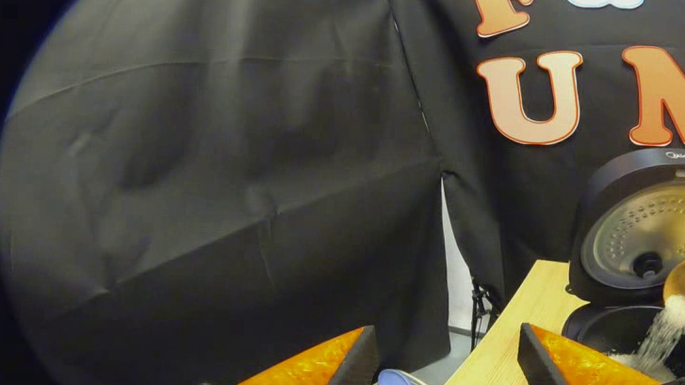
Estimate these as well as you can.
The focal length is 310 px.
**Question:** From the camera's point of view, how much farther is the spot at (351, 83) than the spot at (279, 295), in mm? Spell it out.
**Answer:** Two hundred fourteen millimetres

**Question:** Of the spot at (427, 305) and the spot at (547, 95), which is a longer way from the camera?
**Answer:** The spot at (427, 305)

**Question:** Depth of the spot at (305, 185) from the viewer, in mm? Spell it out.
**Answer:** Six hundred seventy-five millimetres

**Question:** How far away from the viewer does the spot at (563, 75) sit, in mm? Spell it out.
**Answer:** Five hundred eighty-seven millimetres

**Question:** Camera-to-spot at (497, 94) range, in mm? Spell it out.
**Answer:** Seven hundred ninety-three millimetres

